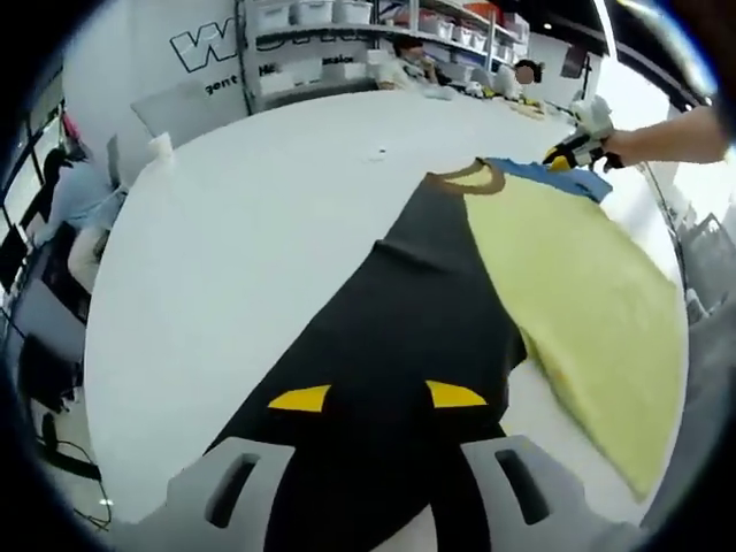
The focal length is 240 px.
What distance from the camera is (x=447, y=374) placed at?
0.131m

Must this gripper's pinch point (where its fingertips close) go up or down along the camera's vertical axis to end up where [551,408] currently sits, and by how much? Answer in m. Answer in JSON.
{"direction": "down", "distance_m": 0.037}

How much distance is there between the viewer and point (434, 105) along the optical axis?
61.1 cm

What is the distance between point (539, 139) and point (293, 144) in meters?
0.648

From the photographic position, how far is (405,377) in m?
0.130

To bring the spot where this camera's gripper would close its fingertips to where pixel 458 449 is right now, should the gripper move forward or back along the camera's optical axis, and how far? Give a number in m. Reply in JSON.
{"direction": "back", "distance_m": 0.067}

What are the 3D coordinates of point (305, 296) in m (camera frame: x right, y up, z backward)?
(-0.048, -0.014, -0.168)

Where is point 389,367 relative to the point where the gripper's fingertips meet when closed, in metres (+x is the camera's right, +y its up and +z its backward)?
(0.012, -0.003, -0.010)

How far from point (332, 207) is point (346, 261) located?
0.076 m

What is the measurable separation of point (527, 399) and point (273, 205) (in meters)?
0.287

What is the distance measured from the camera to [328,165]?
0.301m

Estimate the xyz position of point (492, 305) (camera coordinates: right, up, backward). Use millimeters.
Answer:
(86, -21, -160)

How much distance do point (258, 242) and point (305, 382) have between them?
13.7 centimetres

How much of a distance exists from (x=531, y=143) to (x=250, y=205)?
2.057 feet

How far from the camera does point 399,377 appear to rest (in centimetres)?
13.0

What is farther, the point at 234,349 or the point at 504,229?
the point at 504,229

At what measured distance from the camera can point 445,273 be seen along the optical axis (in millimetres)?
179

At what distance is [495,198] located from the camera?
0.249 metres

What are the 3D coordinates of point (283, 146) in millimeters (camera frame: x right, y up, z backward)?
(-154, 223, -360)

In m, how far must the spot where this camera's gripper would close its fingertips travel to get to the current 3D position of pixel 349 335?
0.030

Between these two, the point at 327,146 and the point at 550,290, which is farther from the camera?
the point at 327,146

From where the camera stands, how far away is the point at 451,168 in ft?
0.979

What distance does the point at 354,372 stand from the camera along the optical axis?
0.437 feet

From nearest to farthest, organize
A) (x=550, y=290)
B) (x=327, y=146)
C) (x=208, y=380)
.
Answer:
(x=208, y=380) → (x=550, y=290) → (x=327, y=146)

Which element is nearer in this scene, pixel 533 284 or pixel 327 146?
pixel 533 284

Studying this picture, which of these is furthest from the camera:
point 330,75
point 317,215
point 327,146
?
point 330,75

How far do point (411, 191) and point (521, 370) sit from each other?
0.207 metres
